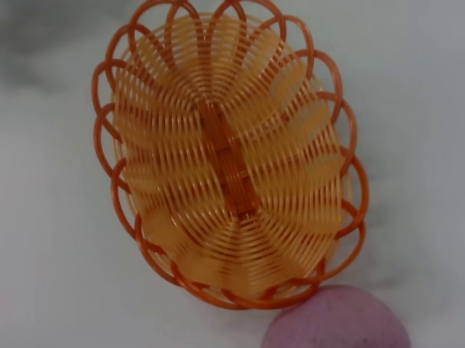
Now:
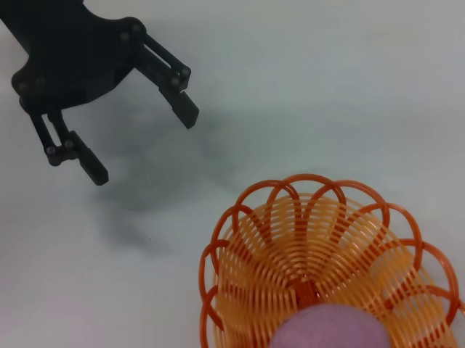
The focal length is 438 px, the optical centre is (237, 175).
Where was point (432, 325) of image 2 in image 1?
[319, 127]
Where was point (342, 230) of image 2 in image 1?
[244, 51]
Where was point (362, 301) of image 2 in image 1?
[262, 117]
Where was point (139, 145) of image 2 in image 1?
out of view
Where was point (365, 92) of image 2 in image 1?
out of view
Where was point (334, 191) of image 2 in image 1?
[234, 7]
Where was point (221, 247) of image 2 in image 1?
[118, 67]
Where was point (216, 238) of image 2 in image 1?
[110, 56]
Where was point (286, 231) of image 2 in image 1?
[190, 55]
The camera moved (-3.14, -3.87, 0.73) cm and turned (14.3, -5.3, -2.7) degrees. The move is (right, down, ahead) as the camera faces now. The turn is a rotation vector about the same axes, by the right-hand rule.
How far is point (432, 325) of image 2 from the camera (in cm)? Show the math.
Same point in image 1: (319, 127)
Lens distortion: small
With the camera's turn undone = (319, 127) rotated by (-14.3, 5.3, 2.7) degrees = (362, 242)
Parallax in y = 242 - 325 = -83 px
Pixels from centre = 242 - 175 = 67 px
Depth = (focal length · move down - pixels from centre · move ahead) / parallax = (438 · (-3.87) - 67 · 0.73) / (-83) = (-1695.06 - 48.91) / (-83) = -1743.97 / (-83) = 21.0 cm
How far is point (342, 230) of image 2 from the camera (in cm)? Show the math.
Same point in image 1: (244, 51)
Lens distortion: small
With the camera's turn undone = (244, 51) rotated by (-14.3, 5.3, 2.7) degrees = (287, 165)
Parallax in y = 165 - 230 = -65 px
Pixels from centre = 165 - 175 = -10 px
Depth = (focal length · move down - pixels from centre · move ahead) / parallax = (438 · (-3.87) - (-10) · 0.73) / (-65) = (-1695.06 - (-7.3)) / (-65) = -1687.76 / (-65) = 26.0 cm
